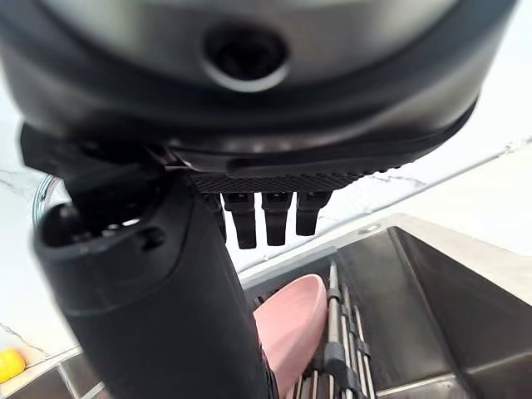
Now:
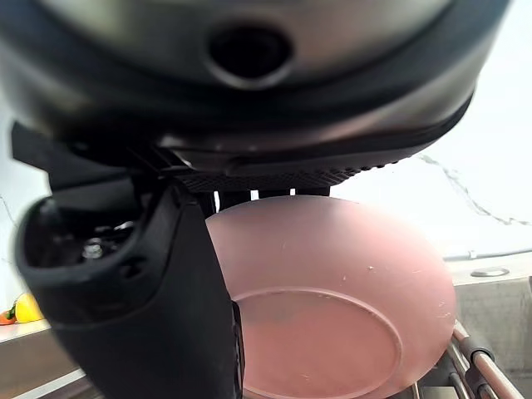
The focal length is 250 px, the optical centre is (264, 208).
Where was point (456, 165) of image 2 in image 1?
hidden
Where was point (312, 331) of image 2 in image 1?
hidden
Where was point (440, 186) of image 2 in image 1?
hidden
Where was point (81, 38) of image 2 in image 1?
on the gripper
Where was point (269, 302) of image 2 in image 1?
hidden
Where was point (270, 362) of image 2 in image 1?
hidden
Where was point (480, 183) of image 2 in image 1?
hidden
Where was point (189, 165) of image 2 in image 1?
on the gripper
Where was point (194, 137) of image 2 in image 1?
on the gripper
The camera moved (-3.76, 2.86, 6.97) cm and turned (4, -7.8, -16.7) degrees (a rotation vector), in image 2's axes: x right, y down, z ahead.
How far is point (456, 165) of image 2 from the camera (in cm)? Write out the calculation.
In image 1: hidden, so can't triangulate
Estimated depth ~ 35.6 cm
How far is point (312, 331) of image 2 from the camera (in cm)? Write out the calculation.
In image 1: hidden, so can't triangulate
Estimated depth ~ 11.8 cm
